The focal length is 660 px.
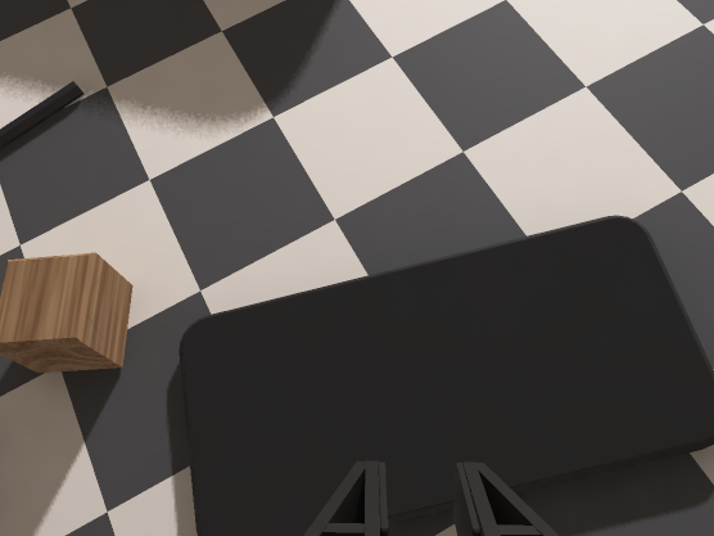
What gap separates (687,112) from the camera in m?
0.243

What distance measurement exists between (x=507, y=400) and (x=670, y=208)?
9.1cm

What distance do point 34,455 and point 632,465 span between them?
0.189 metres

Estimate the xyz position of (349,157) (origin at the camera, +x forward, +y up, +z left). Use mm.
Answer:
(254, 42, 3)

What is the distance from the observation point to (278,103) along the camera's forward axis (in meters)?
0.269

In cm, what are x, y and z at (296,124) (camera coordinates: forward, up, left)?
(26.4, 5.7, 2.4)

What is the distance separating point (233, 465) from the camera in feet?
0.667

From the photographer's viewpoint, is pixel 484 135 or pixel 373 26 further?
pixel 373 26

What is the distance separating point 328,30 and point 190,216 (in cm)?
10.1

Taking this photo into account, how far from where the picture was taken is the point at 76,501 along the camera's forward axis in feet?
0.700

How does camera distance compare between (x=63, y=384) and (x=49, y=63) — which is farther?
(x=49, y=63)

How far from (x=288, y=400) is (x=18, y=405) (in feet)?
0.317

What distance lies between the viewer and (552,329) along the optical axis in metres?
0.208

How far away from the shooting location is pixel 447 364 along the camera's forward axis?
8.18 inches

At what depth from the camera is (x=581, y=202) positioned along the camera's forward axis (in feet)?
0.767

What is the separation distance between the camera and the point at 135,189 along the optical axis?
260mm
